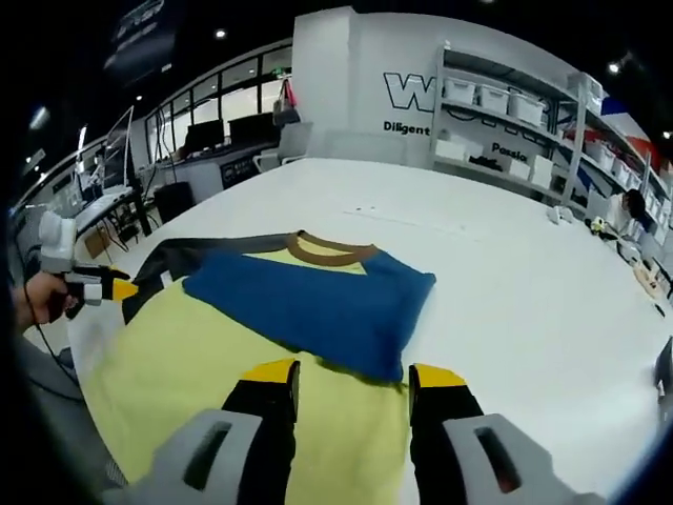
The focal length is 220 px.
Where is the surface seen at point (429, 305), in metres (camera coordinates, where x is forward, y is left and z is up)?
(0.249, -0.095, -0.051)

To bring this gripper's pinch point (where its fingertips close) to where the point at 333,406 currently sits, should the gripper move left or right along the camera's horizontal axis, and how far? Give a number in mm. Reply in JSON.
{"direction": "left", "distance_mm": 24}

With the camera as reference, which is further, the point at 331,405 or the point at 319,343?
the point at 319,343

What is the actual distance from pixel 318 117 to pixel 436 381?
106.83 inches

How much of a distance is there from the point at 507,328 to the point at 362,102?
2.721 metres

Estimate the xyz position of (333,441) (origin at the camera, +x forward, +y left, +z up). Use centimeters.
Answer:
(12.7, 1.2, -13.4)

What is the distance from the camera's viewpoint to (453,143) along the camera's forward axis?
5.333 feet

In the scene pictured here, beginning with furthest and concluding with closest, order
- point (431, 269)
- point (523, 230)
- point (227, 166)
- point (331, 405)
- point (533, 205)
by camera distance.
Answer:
point (227, 166) → point (533, 205) → point (523, 230) → point (431, 269) → point (331, 405)

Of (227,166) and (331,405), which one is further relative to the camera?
(227,166)

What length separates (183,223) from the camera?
438mm

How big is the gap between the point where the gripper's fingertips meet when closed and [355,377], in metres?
0.065

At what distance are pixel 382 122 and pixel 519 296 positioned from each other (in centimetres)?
257.7

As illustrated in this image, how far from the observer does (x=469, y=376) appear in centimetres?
17.0

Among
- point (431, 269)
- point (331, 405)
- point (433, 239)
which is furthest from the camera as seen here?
point (433, 239)

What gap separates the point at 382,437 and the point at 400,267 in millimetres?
214

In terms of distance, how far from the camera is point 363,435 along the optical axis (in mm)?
132

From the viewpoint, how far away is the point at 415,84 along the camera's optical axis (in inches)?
71.66

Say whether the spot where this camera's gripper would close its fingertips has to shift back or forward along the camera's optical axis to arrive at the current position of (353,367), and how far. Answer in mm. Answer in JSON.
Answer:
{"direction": "forward", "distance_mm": 48}

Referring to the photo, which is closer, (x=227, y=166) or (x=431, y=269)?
(x=431, y=269)

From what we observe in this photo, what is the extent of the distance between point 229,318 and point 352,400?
0.526ft

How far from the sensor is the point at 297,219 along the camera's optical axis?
0.430 metres

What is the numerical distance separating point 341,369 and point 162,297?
266mm

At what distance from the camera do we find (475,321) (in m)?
0.226

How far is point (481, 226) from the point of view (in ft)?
1.444

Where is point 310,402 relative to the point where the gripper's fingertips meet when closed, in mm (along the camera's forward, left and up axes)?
(26, 43, -58)

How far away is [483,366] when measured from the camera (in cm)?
17.7

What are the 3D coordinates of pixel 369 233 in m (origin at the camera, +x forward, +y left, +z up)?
(0.387, -0.036, 0.053)
